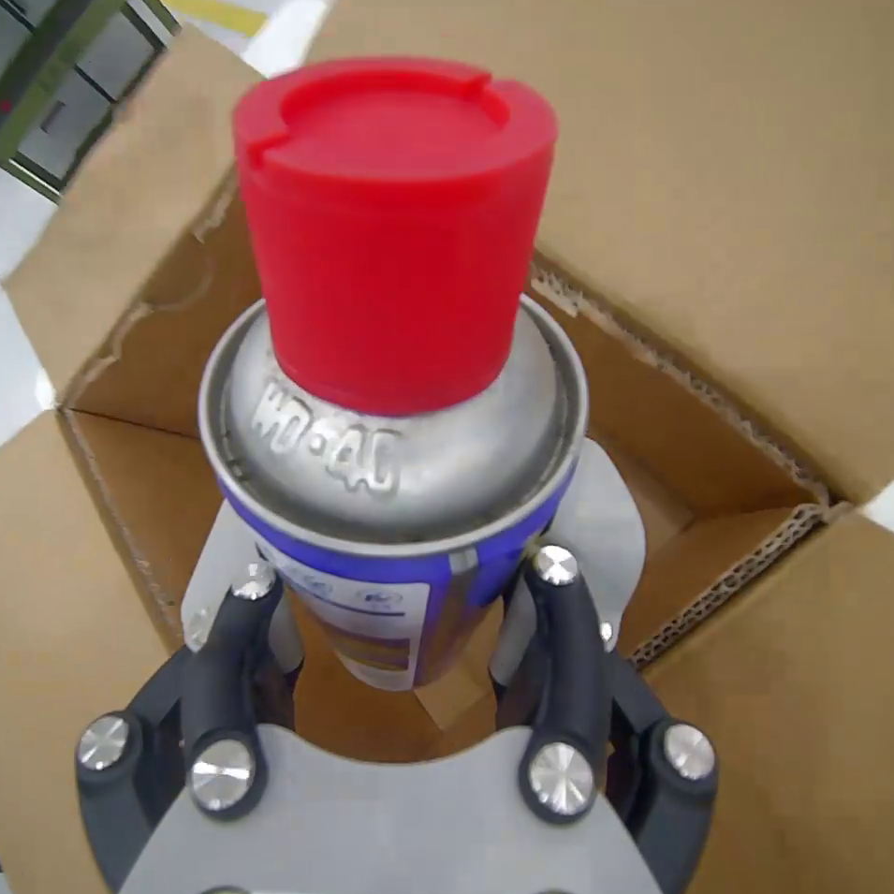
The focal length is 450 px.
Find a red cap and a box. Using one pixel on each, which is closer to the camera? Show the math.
Red cap: at (394, 182), depth ≈ 4.0 cm
Box: at (782, 240), depth ≈ 11.6 cm
Comparison: 4.0 < 11.6
Answer: red cap
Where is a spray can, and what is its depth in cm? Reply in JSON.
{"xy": [394, 415], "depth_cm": 6.1}
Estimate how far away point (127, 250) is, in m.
0.259
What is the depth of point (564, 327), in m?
0.171
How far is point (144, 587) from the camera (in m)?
0.234
